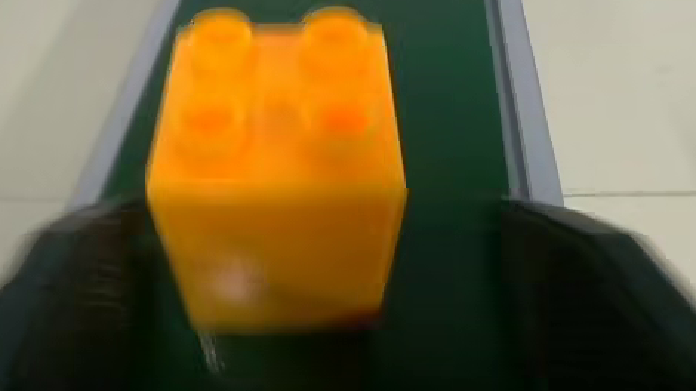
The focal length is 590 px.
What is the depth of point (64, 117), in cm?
23.7
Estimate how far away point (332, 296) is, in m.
0.084
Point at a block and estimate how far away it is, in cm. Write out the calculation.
Pixel: (282, 172)
Opposite edges: (146, 176), (403, 163)
Size in pixels = √((403 - 146)² + (176 - 163)²) = 257 px
Real size ≈ 3.2 cm
Depth = focal length × real size / size in pixels = 590 × 3.2 / 257 = 7.3 cm
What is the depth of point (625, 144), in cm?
20.4
